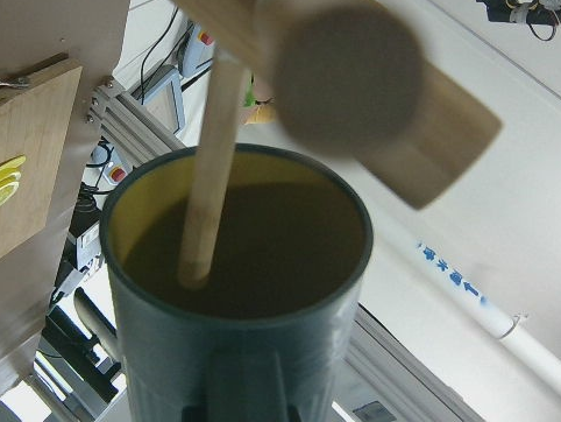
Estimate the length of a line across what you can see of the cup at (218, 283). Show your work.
Actual size ≈ 6.2 cm
Edges: (109, 283), (360, 283)
Size in the image = 360 - 109 = 251 px
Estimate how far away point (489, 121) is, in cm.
10.1
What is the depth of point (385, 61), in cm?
9.7
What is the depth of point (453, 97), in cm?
10.2
